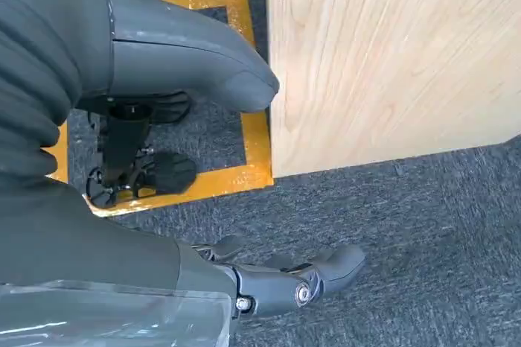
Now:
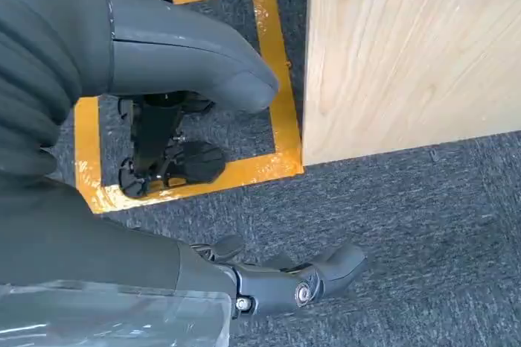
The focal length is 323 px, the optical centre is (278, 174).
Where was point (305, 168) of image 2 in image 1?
[275, 180]
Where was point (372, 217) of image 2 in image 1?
[339, 228]
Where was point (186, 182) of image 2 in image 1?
[156, 192]
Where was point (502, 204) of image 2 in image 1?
[460, 216]
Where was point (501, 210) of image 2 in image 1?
[459, 222]
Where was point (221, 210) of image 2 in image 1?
[191, 221]
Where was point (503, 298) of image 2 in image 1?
[461, 306]
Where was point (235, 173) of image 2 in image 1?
[206, 184]
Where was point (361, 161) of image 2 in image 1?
[329, 174]
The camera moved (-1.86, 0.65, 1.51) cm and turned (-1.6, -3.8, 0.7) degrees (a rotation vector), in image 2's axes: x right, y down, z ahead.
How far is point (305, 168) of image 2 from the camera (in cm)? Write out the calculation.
In image 1: (275, 180)
Lens distortion: small
Without the rotation = (275, 180) rotated by (1.6, 3.8, -0.7) degrees = (296, 171)
Parallax in x = 296 - 305 = -9 px, too small to triangulate
Depth by eye: about 73.7 cm
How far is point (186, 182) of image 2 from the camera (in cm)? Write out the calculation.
In image 1: (156, 192)
Lens distortion: small
Without the rotation = (156, 192) rotated by (1.6, 3.8, -0.7) degrees = (180, 184)
Parallax in x = 180 - 186 = -6 px, too small to triangulate
Depth by eye: about 74.0 cm
